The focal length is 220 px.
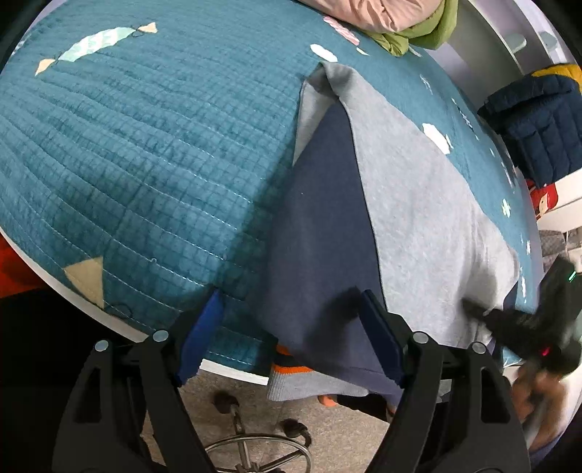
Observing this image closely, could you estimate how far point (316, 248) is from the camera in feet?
0.411

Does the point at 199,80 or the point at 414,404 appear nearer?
the point at 414,404

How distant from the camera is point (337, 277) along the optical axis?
0.406 feet

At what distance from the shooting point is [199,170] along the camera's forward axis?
0.418 feet

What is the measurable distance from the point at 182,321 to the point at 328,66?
23.8 centimetres

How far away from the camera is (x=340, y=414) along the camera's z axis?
55.5cm

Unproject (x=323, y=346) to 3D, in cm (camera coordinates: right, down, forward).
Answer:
(1.7, 6.1, 11.1)

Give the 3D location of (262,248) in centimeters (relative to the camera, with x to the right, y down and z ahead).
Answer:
(-1.7, 0.8, 13.5)

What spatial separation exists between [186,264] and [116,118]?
119 mm

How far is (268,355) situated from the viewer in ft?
0.407

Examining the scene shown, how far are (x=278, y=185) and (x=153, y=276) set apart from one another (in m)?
0.098

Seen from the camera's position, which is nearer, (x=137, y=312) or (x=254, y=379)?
(x=137, y=312)

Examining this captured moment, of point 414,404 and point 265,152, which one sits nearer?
point 414,404

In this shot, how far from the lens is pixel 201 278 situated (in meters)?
0.117

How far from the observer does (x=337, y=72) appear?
0.565 feet

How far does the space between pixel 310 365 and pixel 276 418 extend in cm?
59.3

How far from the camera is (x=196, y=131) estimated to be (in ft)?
0.430
